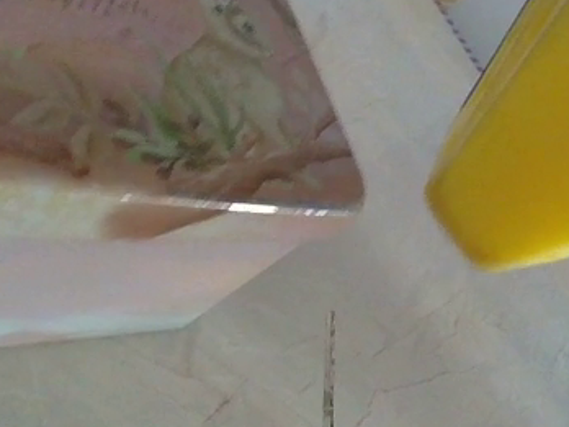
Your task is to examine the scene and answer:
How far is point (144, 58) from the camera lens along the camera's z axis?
0.144 meters

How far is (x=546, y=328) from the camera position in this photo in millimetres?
432

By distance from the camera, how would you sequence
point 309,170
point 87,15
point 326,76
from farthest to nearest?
1. point 326,76
2. point 309,170
3. point 87,15

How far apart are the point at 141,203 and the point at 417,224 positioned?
276 millimetres

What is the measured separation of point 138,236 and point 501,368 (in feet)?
0.936

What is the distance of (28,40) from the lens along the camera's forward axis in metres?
0.123

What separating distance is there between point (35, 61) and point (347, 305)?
200 millimetres

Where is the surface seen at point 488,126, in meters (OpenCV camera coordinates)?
(0.026, -0.011, 0.081)

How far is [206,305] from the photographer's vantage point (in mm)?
210

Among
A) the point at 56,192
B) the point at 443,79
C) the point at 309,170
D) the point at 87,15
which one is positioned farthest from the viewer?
the point at 443,79

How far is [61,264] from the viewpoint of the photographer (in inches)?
5.51

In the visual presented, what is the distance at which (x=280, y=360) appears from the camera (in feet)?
0.810

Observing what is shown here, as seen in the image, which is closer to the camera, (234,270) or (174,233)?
(174,233)

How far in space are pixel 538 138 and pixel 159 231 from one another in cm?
8.6

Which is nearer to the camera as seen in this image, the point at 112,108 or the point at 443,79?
the point at 112,108

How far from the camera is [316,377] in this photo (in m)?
0.256

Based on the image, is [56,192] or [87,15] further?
[87,15]

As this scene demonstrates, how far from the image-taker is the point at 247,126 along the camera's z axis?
0.157 metres

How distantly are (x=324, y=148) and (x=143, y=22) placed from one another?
0.057m

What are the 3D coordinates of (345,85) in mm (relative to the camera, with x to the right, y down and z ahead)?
(39, -80, 406)

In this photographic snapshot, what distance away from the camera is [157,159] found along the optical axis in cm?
13.0

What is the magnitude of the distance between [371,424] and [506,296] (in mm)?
187

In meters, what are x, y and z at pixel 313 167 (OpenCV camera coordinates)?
(0.008, -0.012, 0.167)
